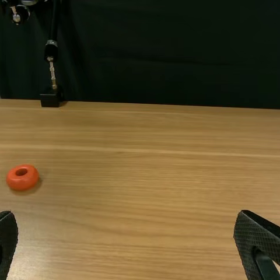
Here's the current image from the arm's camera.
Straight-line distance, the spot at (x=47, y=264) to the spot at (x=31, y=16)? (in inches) Close to 24.6in.
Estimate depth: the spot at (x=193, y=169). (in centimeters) Somewhere near 37.8cm.
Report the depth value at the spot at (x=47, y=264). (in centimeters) Its depth is about 22.6cm.
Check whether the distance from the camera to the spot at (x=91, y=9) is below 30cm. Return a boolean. False
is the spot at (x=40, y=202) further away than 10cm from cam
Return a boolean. True
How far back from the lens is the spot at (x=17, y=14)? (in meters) About 0.462m.
